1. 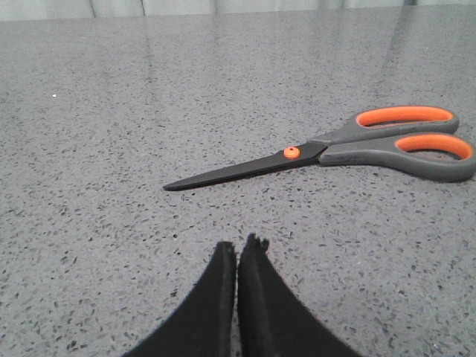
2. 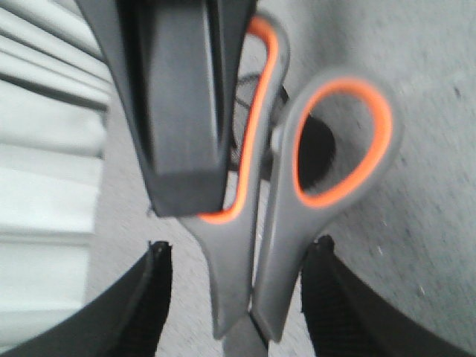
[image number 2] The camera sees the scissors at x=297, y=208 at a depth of 10.7 cm.
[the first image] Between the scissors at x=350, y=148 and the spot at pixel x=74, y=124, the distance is 19.7 cm.
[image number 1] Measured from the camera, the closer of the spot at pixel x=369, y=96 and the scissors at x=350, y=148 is the scissors at x=350, y=148.
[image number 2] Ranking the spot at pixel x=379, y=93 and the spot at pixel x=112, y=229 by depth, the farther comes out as the spot at pixel x=112, y=229.
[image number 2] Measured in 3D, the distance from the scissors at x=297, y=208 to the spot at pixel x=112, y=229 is 50.3 cm.
